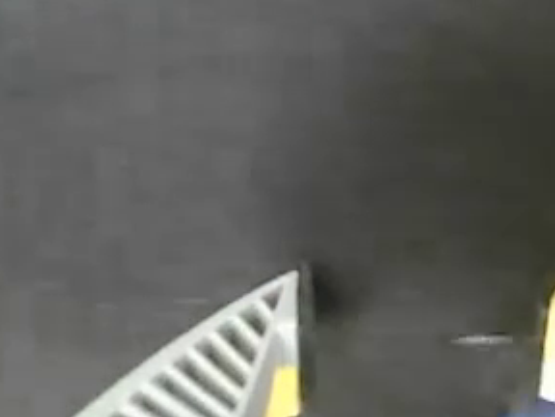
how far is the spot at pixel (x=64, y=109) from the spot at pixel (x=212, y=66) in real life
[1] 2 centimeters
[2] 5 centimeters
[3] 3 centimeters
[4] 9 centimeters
1
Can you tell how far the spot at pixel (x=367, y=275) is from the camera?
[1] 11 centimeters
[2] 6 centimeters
1
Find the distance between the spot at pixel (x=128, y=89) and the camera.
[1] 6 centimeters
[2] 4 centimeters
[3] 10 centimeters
3
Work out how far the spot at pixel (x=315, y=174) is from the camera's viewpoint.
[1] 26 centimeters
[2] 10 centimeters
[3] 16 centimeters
2
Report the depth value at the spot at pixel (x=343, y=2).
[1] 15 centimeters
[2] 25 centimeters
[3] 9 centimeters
3
